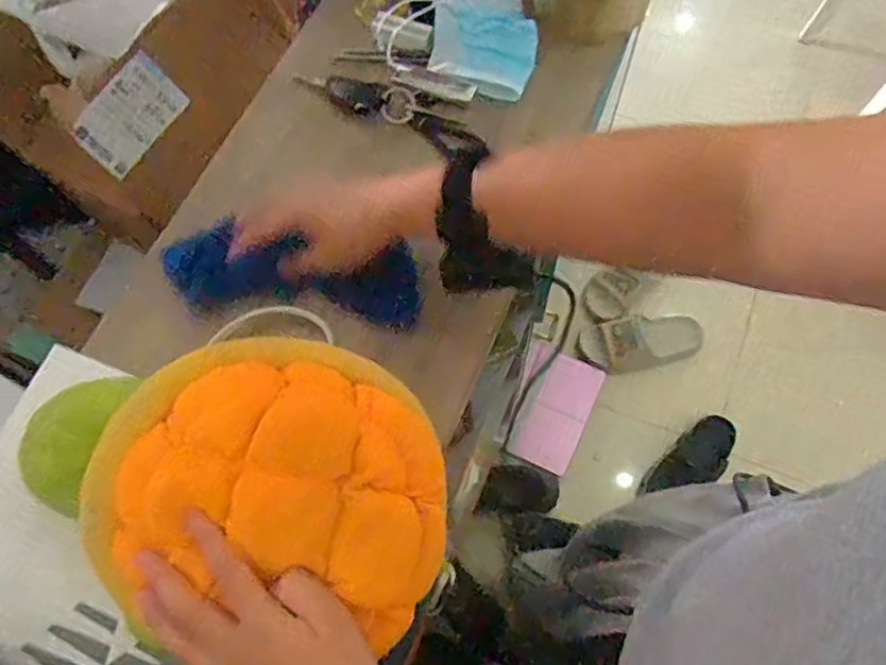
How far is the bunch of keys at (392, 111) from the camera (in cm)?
58.9
